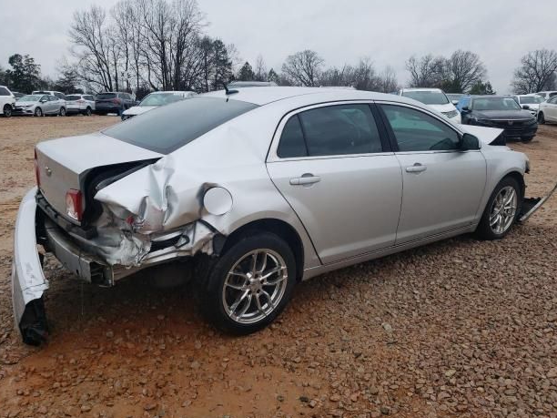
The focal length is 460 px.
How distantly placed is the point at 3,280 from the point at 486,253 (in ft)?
14.1

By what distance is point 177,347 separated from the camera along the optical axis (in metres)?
2.88

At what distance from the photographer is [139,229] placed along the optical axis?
250cm

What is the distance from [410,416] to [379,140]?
205cm

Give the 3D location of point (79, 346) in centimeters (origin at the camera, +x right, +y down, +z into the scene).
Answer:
(-125, 86, 286)

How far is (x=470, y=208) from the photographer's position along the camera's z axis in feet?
14.1

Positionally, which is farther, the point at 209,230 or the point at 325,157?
the point at 325,157

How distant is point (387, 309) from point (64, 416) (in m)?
2.21

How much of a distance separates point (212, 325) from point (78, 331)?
891 mm

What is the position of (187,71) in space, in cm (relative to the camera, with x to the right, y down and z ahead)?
(-1254, -1884, 6258)

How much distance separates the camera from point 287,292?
3.12 metres

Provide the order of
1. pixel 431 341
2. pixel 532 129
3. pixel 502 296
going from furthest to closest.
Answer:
1. pixel 532 129
2. pixel 502 296
3. pixel 431 341

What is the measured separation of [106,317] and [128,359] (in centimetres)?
53

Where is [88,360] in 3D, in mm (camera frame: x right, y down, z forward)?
(-1142, 909, 2741)

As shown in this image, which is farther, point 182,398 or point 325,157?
point 325,157

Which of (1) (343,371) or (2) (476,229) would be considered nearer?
(1) (343,371)

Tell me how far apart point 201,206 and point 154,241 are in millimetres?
330

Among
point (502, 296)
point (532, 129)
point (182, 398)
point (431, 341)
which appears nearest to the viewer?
point (182, 398)

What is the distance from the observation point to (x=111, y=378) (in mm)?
2593

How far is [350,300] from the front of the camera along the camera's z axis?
351 centimetres

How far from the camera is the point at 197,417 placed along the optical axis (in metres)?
2.33

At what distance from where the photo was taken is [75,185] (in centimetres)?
264

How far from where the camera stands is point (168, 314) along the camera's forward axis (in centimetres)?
322
